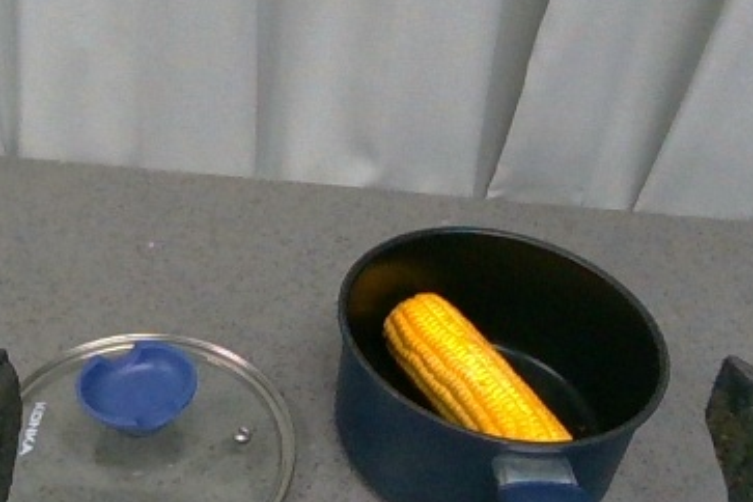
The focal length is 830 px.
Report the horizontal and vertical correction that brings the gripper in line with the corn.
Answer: Right 0.089m, then down 0.219m
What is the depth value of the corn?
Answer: 0.434m
